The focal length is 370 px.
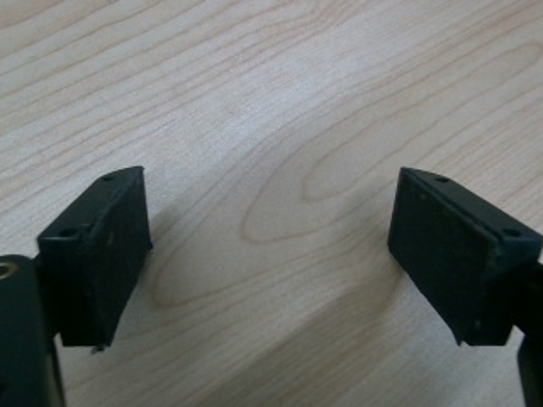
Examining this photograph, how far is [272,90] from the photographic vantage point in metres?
0.125

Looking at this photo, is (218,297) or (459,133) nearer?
(218,297)

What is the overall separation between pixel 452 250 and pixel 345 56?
0.274 ft

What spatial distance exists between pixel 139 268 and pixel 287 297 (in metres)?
0.041

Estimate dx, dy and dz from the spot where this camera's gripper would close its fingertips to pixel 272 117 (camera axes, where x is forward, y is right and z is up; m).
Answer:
(0.009, -0.001, 0.030)

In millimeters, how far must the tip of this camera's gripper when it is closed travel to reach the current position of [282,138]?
24

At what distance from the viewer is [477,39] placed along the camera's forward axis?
139 mm

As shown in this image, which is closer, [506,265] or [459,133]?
[506,265]

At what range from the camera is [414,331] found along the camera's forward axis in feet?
0.333

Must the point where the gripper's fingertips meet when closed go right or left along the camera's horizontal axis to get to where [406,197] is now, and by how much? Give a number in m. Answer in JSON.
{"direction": "right", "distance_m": 0.031}

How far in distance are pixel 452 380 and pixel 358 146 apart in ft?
0.230

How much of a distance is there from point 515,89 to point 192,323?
131 mm

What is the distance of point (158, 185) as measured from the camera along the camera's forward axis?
0.110 metres

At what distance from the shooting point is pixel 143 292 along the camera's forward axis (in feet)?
0.326

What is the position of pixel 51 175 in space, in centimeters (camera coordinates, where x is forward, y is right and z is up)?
(10.9, -6.8, 0.9)

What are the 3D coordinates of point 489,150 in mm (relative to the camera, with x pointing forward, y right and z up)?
(123, 69, 17)

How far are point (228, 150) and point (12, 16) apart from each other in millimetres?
98

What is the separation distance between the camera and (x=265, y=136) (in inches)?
4.67

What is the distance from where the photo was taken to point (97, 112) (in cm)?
11.7

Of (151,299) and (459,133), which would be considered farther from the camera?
(459,133)

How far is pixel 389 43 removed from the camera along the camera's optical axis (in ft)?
0.444

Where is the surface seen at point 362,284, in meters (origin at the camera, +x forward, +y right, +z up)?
(0.105, 0.025, -0.022)

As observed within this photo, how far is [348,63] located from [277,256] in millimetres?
74

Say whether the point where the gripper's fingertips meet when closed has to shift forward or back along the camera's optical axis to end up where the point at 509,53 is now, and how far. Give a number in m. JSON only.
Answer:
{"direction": "forward", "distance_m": 0.025}

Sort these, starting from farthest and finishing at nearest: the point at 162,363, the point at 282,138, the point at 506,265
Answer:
the point at 282,138
the point at 162,363
the point at 506,265

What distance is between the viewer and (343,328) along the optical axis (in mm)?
100

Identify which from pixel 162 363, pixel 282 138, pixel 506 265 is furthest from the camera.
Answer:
pixel 282 138
